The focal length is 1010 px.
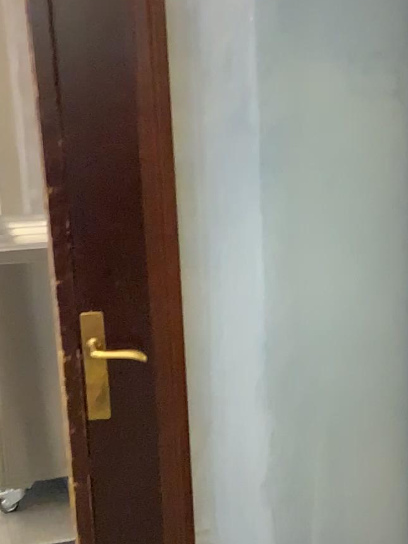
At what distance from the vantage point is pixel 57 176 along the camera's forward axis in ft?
6.84

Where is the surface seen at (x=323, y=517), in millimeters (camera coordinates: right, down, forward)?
(302, 620, 2498)

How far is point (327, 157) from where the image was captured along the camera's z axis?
7.70ft

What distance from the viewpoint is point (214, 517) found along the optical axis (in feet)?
9.05

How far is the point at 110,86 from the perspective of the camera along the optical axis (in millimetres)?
2063

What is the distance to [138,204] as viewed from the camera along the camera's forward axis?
2.10m

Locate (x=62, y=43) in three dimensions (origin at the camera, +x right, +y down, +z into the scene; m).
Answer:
(-0.28, -0.45, 2.05)

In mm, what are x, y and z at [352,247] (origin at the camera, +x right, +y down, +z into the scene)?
(350, -58, 2391)

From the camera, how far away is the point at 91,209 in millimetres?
2099

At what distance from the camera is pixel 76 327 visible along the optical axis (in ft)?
6.95

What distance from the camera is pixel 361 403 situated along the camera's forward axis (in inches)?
96.6

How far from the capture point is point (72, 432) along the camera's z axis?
2159 millimetres
